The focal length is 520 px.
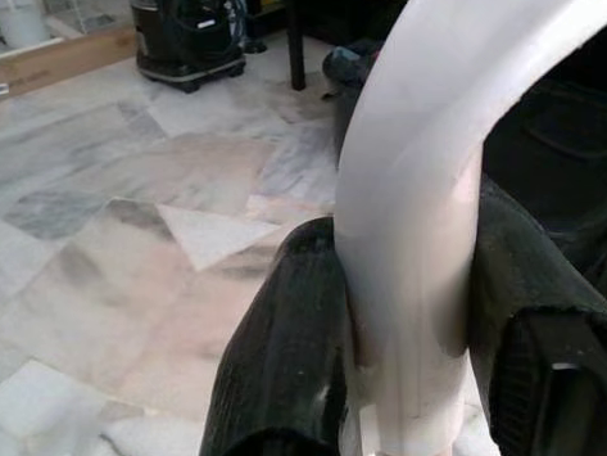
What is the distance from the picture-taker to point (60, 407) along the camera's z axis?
85.2 cm

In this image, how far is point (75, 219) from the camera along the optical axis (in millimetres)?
1176

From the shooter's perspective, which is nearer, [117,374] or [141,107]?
[117,374]

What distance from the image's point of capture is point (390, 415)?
0.09m

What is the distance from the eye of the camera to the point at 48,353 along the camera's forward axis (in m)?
0.93

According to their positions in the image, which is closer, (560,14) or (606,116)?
(560,14)

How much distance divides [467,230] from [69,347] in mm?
988

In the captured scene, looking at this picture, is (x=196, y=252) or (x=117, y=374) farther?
(x=196, y=252)

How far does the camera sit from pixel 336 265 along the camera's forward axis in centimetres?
7.1

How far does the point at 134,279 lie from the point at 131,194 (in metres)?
0.27

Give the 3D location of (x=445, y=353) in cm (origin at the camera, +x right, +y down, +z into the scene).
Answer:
(2.3, 2.0, 7.9)

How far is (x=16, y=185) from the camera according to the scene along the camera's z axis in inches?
50.46

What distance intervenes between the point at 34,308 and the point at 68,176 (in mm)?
414

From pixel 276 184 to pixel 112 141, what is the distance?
49.1 centimetres

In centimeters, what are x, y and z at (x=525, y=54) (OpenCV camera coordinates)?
(3.5, -2.7, 7.7)

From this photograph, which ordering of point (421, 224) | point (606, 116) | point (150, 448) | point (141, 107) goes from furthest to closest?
point (141, 107), point (606, 116), point (150, 448), point (421, 224)

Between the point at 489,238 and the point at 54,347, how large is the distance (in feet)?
3.28

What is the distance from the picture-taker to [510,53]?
0.08 meters

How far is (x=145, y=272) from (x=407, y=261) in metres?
1.04

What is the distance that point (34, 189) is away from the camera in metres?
1.27

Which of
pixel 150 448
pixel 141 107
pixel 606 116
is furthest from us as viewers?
pixel 141 107

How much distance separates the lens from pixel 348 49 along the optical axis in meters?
1.18

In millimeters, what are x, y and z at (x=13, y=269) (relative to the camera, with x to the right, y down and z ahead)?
(-578, 82, 1075)
